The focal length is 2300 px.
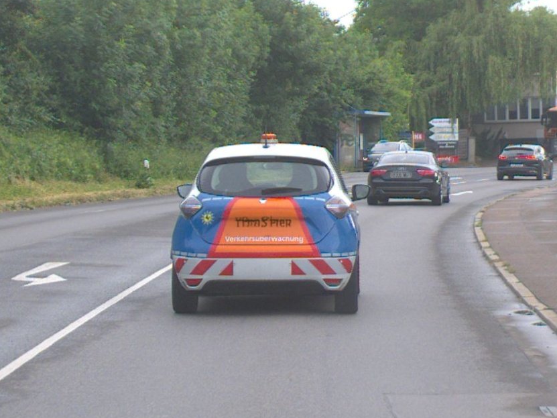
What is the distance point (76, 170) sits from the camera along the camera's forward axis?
63890 mm

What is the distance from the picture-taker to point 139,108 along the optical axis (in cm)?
7132

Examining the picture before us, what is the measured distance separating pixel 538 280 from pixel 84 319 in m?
6.84

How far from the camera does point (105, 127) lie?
71506 millimetres

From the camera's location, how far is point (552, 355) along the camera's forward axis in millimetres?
16597

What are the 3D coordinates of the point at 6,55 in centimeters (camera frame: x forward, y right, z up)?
(6293, -746, 418)

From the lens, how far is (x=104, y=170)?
219 ft

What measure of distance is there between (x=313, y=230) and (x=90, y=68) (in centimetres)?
5115

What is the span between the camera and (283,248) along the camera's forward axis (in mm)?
19897

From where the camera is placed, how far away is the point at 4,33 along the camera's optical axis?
65.1 meters

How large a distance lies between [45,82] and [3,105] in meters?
4.55

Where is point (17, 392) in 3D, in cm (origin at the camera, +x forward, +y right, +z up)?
(1380, -156, -109)

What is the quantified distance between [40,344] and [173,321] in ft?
9.31

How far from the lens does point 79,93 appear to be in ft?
231

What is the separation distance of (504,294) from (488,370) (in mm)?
7650

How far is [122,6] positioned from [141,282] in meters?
47.1

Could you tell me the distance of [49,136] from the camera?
63487 mm

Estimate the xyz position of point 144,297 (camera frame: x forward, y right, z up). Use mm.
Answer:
(22183, -1293, -845)
